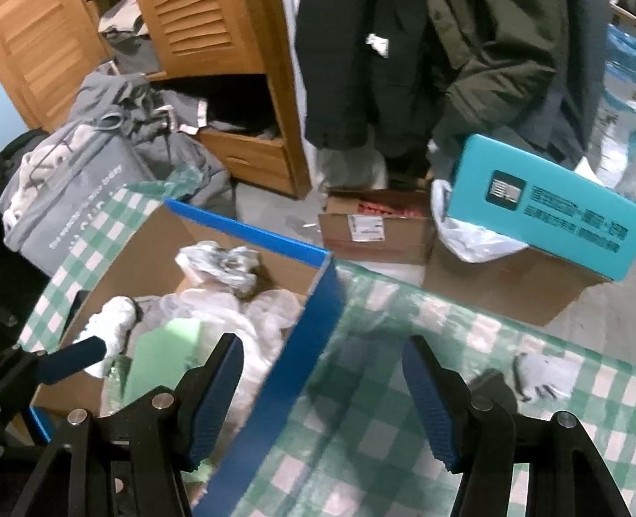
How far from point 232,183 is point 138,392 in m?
0.93

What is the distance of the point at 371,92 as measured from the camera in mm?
456

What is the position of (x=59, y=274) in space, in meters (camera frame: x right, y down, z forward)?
(-0.491, 0.028, 0.438)

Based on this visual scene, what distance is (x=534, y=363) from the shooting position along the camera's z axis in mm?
229

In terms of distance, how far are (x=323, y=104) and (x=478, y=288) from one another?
1.527 feet

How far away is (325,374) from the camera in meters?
0.30

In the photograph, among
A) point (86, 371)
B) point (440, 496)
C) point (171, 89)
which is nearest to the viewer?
point (440, 496)

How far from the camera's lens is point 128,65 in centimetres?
81.0

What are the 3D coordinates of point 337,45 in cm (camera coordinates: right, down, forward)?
(2.9, -32.5, 39.3)

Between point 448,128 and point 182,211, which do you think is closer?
point 182,211

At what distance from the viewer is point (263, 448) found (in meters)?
0.24

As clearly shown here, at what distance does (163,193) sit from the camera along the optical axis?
22.76 inches

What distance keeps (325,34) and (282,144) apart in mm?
391

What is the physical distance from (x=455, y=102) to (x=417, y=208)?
0.37 metres

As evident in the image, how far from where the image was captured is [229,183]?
96.8 centimetres

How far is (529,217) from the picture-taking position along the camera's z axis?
0.37 metres

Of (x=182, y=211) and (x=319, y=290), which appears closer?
(x=319, y=290)

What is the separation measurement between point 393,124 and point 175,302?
0.41 m

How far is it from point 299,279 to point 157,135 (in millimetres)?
824

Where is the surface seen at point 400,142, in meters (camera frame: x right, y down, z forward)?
(0.136, -0.194, 0.481)

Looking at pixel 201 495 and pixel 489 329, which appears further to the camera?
pixel 489 329

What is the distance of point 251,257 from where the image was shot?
289 millimetres

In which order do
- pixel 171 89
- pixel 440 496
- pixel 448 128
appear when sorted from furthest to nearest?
pixel 171 89 → pixel 448 128 → pixel 440 496
